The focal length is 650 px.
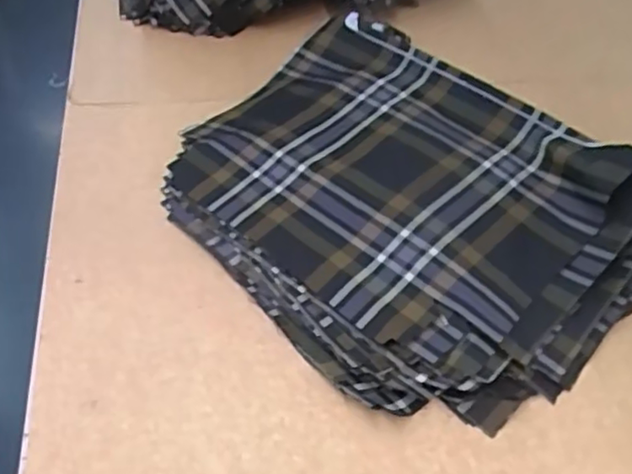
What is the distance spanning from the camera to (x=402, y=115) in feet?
2.023

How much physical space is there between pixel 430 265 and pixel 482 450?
13.8 centimetres

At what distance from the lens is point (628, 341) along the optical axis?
0.509 m

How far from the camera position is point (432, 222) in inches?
20.84

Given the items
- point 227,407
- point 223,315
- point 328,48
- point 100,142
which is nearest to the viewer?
point 227,407

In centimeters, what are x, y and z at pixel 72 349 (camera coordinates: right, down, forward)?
(-17.4, 8.1, 45.1)

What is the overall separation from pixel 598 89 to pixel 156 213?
49.9 centimetres

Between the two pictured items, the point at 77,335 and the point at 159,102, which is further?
the point at 159,102

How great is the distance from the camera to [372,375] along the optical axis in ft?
1.511

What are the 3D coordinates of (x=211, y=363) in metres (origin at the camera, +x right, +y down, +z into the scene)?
(-0.075, 0.091, 0.462)

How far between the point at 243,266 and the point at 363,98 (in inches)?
8.65

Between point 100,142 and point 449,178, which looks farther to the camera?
point 100,142

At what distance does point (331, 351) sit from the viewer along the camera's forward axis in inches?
18.74

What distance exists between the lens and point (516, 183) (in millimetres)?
574

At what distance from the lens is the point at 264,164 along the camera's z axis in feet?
1.911

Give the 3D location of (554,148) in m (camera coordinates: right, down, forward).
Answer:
(0.201, -0.075, 0.580)

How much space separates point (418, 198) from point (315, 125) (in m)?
0.132

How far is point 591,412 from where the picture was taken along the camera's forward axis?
467mm

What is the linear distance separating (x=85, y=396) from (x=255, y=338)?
5.04 inches

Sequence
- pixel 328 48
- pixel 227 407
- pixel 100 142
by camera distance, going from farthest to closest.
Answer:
1. pixel 328 48
2. pixel 100 142
3. pixel 227 407

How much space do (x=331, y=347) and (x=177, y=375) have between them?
0.113m

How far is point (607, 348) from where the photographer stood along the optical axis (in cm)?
50.3

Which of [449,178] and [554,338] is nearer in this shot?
[554,338]
